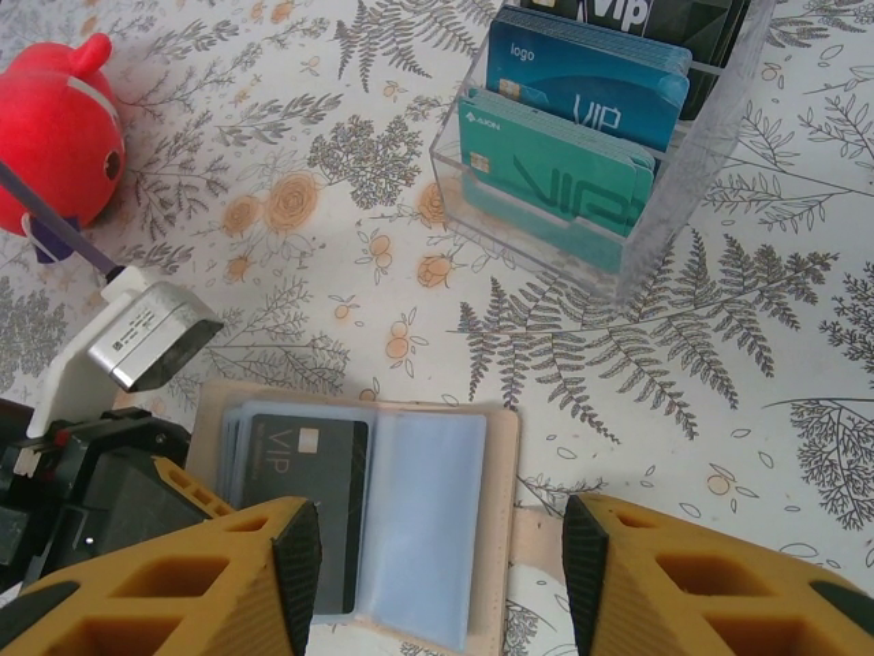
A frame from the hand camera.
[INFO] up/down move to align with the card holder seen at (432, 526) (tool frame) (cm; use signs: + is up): -12
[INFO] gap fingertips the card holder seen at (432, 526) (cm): 16
